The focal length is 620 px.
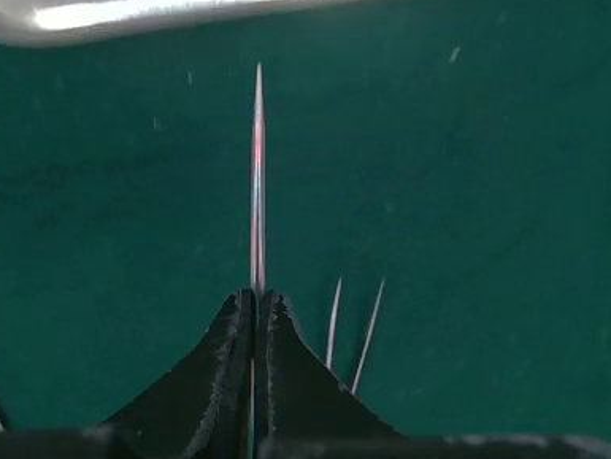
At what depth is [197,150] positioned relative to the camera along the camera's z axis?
20.6 centimetres

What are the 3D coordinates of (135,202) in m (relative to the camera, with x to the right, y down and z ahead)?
(-0.058, -0.009, 0.210)

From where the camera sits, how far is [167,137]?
8.01 inches

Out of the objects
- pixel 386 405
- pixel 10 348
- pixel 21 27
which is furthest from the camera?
pixel 386 405

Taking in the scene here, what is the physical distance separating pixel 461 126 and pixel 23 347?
0.176 m

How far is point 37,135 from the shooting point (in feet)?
0.650

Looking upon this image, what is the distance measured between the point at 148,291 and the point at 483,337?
13.0 cm

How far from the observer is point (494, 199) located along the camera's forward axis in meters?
0.226

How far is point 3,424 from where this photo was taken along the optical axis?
9.32 inches

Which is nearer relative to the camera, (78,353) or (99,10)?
(99,10)

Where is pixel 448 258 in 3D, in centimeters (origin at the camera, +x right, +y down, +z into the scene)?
(5.3, 1.0, 23.2)

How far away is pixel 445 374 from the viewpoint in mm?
250

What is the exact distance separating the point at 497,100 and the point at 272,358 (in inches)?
5.79

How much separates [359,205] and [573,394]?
127 millimetres

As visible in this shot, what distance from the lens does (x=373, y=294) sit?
0.768ft

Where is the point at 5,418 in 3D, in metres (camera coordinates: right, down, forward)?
(-0.114, 0.072, 0.236)

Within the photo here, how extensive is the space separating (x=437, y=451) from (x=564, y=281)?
0.228 metres

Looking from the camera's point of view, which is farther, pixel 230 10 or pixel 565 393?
pixel 565 393

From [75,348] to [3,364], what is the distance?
0.027 metres

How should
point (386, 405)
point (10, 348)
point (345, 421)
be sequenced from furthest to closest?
point (386, 405)
point (10, 348)
point (345, 421)

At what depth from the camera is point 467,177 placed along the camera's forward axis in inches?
8.71

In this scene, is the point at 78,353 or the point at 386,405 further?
the point at 386,405

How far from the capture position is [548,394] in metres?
0.260
